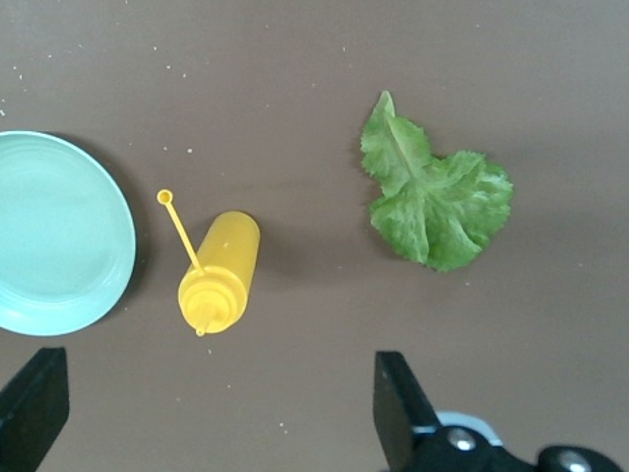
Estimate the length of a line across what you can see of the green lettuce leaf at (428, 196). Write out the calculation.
Real size ~ 14.5 cm
Endpoints: (360, 151), (492, 238)
Size in pixels = sqrt((492 - 360)**2 + (238 - 151)**2) = 158 px
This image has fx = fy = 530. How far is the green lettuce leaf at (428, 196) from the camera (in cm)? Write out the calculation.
Depth = focal length * real size / size in pixels = 530 * 14.5 / 158 = 48.6 cm
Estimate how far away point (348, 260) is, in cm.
49.2
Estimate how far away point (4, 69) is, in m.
0.47
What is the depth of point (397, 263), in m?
0.49
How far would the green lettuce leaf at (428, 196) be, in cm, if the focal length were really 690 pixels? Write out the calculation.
Depth = focal length * real size / size in pixels = 690 * 14.5 / 158 = 63.3 cm
